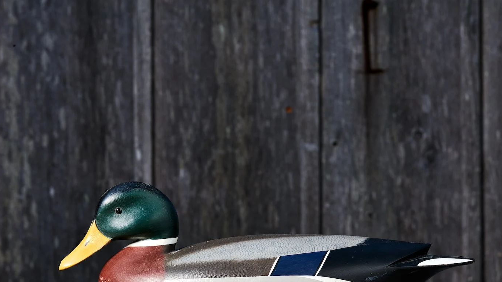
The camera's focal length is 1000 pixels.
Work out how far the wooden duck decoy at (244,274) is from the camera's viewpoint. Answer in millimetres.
The z-distance from the camera to the wooden duck decoy at (244,274) is 953 millimeters.

